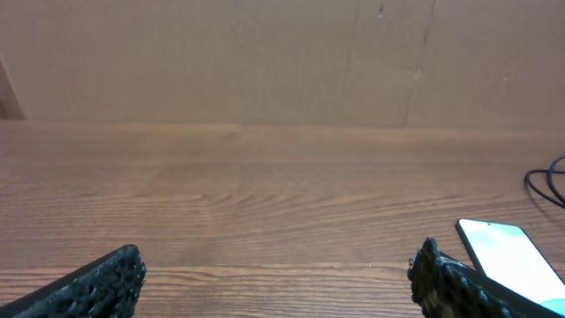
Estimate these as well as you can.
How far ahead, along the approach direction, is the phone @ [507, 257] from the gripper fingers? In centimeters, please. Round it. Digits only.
16

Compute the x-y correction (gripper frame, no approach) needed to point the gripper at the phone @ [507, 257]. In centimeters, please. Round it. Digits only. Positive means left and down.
-24, 16

